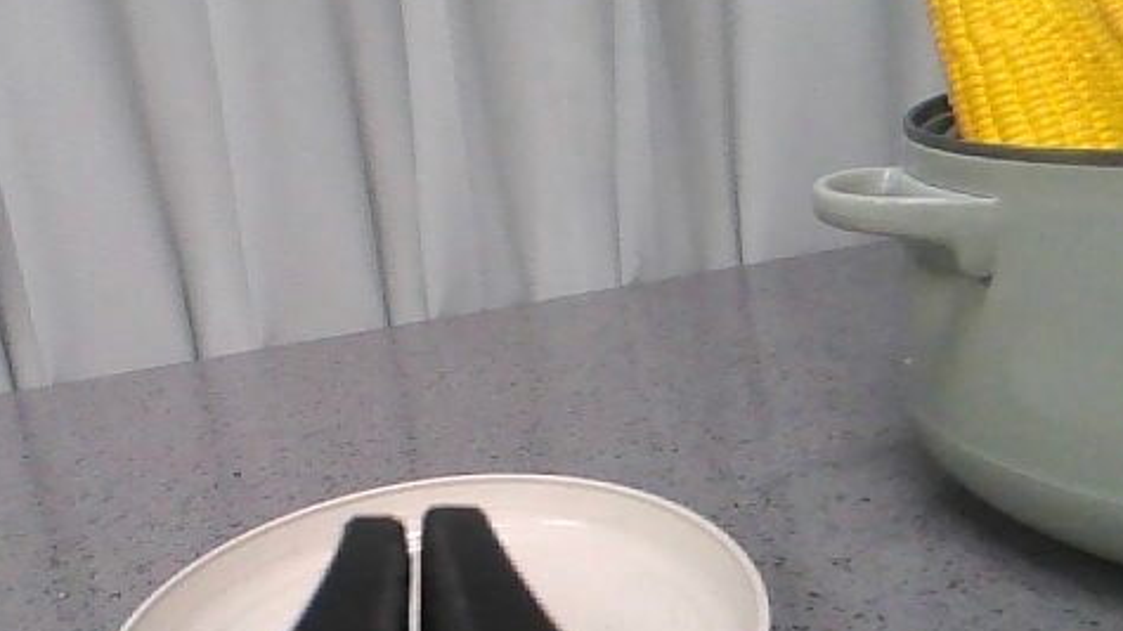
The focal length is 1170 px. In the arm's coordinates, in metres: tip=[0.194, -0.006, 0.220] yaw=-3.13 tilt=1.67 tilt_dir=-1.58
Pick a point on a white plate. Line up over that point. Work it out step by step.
White plate: at (648, 587)
Going straight down, the gripper lands: below the image
Offset right in the image ≈ 0.061 m
Offset up in the image ≈ 0.230 m
Image right, in the arm's axes = (cos(yaw), sin(yaw)) = (cos(-3.13), sin(-3.13)) = (-1.000, -0.012)
Image up, in the arm's axes = (-sin(yaw), cos(yaw)) = (0.012, -1.000)
Move = offset right × image right + offset up × image up = 0.061 × (-1.000, -0.012) + 0.230 × (0.012, -1.000) = (-0.058, -0.231) m
Target = tip + move = (0.194, -0.006) + (-0.058, -0.231) = (0.136, -0.237) m
Length of the move = √((-0.058)² + (-0.231)²) = 0.238 m
Lined up before moving (within 0.02 m)? 0.238 ≥ 0.02, so no
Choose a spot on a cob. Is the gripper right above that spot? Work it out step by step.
Cob: at (1036, 67)
Going straight down, the gripper lands: below the image
Offset right in the image ≈ 0.212 m
Offset up in the image ≈ 0.278 m
Image right, in the arm's axes = (cos(yaw), sin(yaw)) = (cos(-3.13), sin(-3.13)) = (-1.000, -0.012)
Image up, in the arm's axes = (-sin(yaw), cos(yaw)) = (0.012, -1.000)
Move = offset right × image right + offset up × image up = 0.212 × (-1.000, -0.012) + 0.278 × (0.012, -1.000) = (-0.209, -0.281) m
Target = tip + move = (0.194, -0.006) + (-0.209, -0.281) = (-0.015, -0.287) m
Length of the move = √((-0.209)² + (-0.281)²) = 0.350 m
Lined up (within 0.02 m)? 0.350 ≥ 0.02, so no
